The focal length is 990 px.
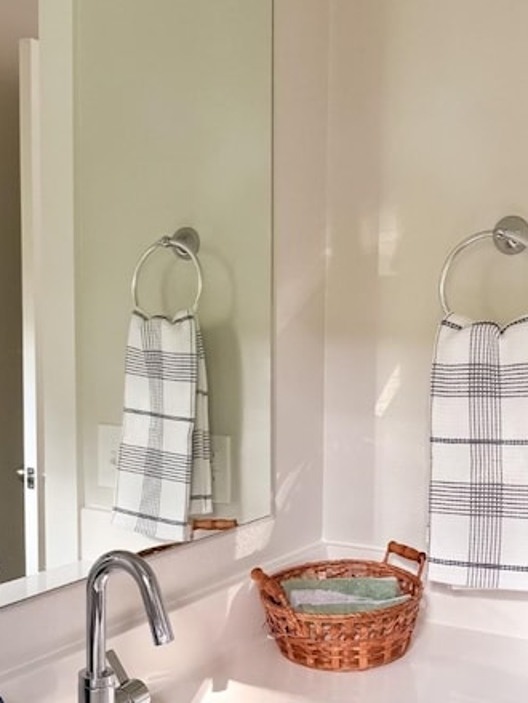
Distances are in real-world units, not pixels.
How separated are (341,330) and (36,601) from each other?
75cm

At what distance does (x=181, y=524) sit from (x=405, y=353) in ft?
1.58

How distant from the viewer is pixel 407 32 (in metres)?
1.61

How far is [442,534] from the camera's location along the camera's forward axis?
4.89ft

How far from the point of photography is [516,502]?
144cm

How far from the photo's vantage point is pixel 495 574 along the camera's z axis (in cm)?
145

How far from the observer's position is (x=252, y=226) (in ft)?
4.95

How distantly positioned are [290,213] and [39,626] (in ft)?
2.51

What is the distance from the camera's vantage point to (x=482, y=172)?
153 centimetres

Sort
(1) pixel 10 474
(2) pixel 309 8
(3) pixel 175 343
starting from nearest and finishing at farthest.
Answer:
(1) pixel 10 474 < (3) pixel 175 343 < (2) pixel 309 8

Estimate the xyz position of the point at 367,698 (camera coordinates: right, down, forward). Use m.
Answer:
(0.14, 0.46, 1.29)

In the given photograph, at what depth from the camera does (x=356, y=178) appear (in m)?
1.66

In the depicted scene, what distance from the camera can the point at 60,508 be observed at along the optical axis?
1.18 metres

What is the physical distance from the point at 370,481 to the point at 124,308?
1.93ft

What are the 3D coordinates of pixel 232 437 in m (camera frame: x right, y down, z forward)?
(-0.05, 0.13, 1.49)

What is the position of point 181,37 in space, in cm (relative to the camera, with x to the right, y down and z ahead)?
(-11, -42, 138)

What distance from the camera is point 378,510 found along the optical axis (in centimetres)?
166

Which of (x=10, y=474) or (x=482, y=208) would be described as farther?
(x=482, y=208)

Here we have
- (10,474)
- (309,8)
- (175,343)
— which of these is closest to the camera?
(10,474)

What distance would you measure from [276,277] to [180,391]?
282 mm

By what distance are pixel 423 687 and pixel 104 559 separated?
52 cm

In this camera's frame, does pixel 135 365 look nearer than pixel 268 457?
Yes

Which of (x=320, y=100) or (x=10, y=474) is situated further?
(x=320, y=100)
